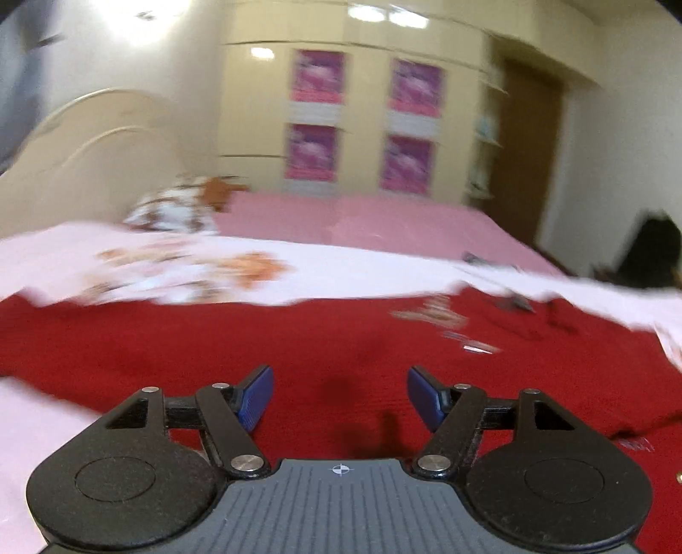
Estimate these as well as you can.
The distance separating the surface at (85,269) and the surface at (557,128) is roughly 3.67 m.
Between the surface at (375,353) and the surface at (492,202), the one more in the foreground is the surface at (375,353).
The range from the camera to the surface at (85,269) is 0.28 m.
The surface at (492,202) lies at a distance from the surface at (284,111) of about 2.09 m.
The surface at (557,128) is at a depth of 2.37 m.
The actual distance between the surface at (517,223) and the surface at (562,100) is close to 1.48 m.
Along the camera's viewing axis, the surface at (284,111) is 2.06 m out.
